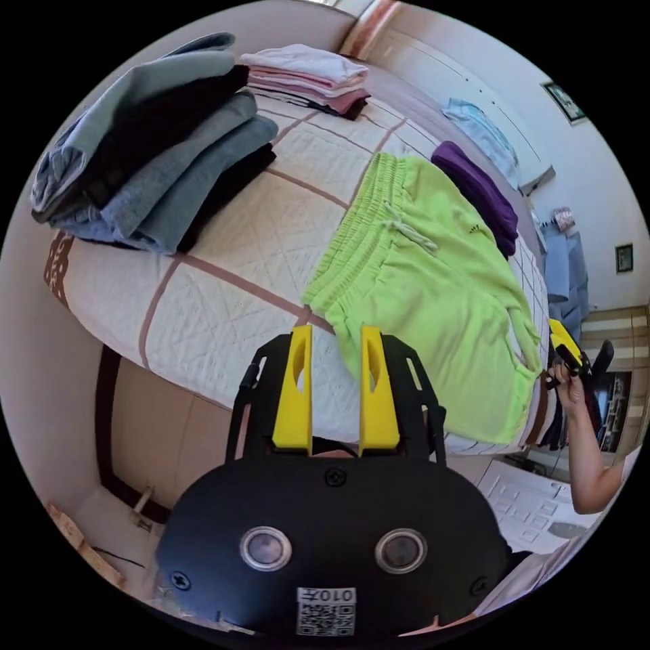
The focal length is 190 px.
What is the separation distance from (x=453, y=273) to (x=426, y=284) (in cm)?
8.3

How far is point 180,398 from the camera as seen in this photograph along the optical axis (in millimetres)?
714

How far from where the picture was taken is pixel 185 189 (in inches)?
5.27

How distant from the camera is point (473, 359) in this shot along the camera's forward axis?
332 millimetres

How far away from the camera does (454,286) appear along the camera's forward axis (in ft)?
1.032

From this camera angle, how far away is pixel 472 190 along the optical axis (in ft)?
1.123

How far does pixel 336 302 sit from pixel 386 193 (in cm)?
23.6

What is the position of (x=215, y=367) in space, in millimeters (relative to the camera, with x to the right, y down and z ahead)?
(-148, 48, 225)

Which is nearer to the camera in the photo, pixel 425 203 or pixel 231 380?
pixel 231 380

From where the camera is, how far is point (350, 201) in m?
0.293

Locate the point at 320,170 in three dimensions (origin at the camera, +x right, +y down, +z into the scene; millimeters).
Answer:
(-13, -300, 281)

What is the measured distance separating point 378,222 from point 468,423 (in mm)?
464

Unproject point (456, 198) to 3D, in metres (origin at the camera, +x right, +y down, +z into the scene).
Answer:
(0.316, -0.326, 0.332)

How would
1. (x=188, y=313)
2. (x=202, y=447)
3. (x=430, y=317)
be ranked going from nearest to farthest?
(x=188, y=313) < (x=430, y=317) < (x=202, y=447)

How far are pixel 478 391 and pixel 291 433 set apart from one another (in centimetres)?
46.1

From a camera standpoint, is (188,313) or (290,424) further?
(188,313)

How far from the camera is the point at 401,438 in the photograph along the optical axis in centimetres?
6.3

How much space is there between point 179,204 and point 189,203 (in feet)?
0.042

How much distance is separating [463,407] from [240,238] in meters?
0.520

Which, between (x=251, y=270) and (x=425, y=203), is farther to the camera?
(x=425, y=203)

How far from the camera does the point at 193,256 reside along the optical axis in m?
0.212

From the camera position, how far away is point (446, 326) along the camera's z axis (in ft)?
1.013

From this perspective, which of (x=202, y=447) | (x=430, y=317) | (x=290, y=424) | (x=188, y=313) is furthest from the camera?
(x=202, y=447)
